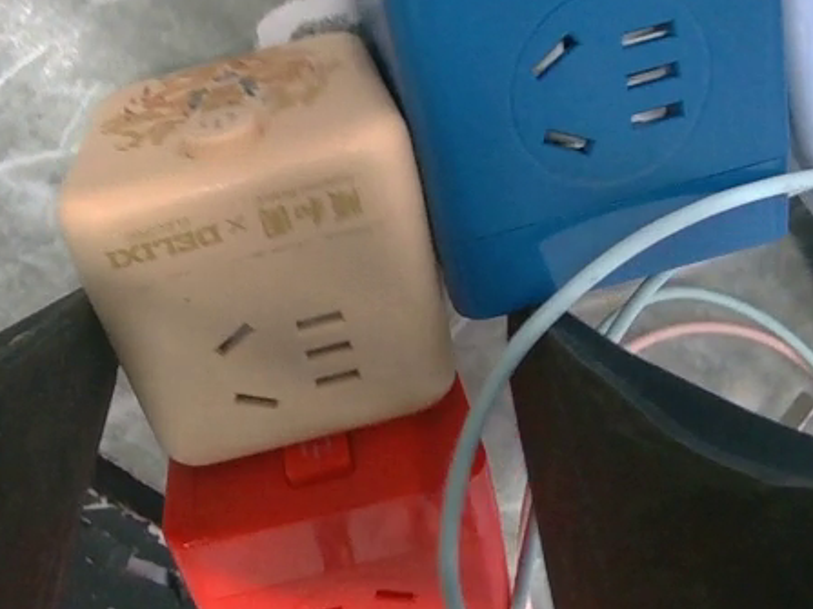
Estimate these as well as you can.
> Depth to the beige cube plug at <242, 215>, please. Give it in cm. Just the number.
11.5
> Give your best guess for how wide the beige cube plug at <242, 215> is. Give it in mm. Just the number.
52
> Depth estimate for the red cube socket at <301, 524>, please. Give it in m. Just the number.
0.135
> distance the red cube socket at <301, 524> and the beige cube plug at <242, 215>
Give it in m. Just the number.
0.058
